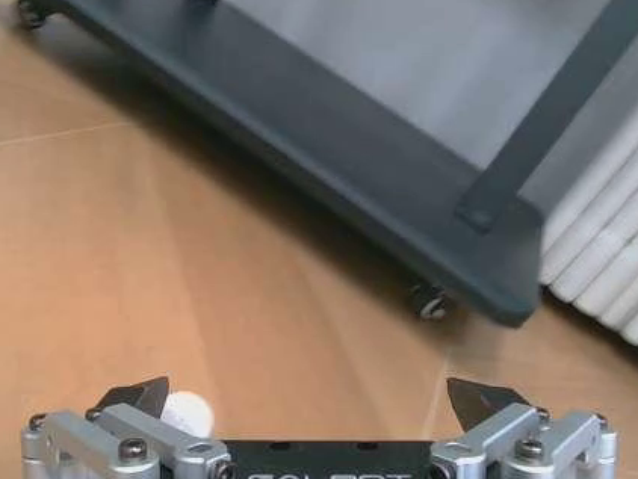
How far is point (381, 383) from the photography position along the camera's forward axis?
1.518ft

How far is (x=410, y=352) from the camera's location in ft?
1.725

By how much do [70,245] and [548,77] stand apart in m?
0.736

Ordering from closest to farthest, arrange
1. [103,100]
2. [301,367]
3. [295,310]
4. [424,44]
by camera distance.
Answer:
[301,367], [295,310], [103,100], [424,44]

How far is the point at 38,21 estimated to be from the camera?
678 mm

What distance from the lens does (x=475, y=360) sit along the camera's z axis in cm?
58.1

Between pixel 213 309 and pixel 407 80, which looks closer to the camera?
pixel 213 309

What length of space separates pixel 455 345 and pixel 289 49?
552 millimetres

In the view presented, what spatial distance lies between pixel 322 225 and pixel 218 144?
158 mm

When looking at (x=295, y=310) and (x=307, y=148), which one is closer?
(x=295, y=310)

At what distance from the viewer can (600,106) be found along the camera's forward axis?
0.823 m

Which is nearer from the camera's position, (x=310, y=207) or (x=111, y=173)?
(x=111, y=173)

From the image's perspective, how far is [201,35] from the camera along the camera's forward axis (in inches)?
28.07

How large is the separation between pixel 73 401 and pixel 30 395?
0.070ft

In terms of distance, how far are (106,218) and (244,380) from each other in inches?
6.73

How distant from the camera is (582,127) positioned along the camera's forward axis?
834mm

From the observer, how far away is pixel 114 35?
582 millimetres

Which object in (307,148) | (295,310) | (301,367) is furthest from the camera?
(307,148)

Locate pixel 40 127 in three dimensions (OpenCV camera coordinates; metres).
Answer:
(-0.246, -0.099, 0.508)

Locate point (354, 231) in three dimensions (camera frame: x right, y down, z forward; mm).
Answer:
(39, -8, 680)

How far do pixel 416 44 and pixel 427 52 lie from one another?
20 millimetres

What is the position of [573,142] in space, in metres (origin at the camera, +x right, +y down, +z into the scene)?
(0.350, -0.133, 0.844)

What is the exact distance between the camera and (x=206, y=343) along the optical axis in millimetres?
391
